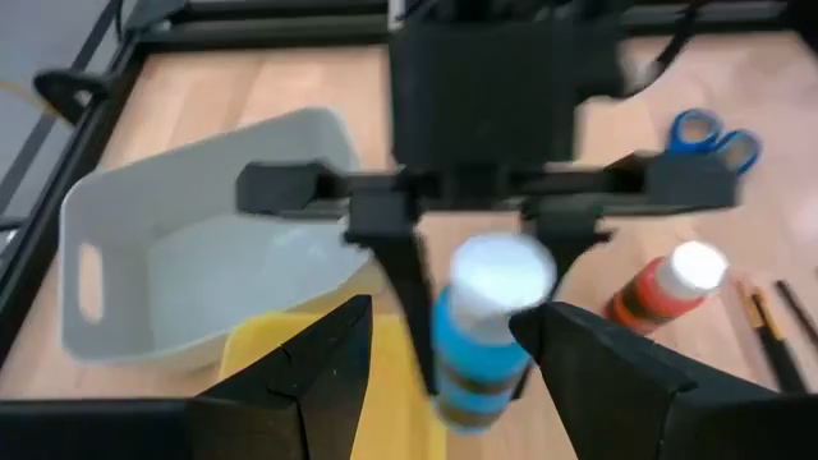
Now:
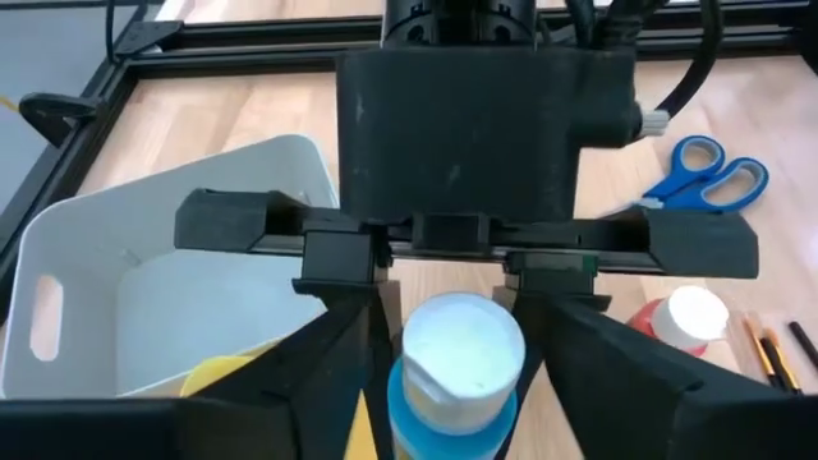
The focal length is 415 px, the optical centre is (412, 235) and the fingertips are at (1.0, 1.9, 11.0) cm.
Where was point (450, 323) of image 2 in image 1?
[491, 254]
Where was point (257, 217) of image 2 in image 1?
[309, 181]
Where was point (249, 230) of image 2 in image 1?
[302, 193]
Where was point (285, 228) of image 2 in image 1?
[329, 191]
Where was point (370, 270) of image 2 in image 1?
[405, 222]
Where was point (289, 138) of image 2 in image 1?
[314, 110]
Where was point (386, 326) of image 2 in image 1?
[419, 272]
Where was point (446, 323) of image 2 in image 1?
[488, 253]
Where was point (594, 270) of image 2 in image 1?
[600, 214]
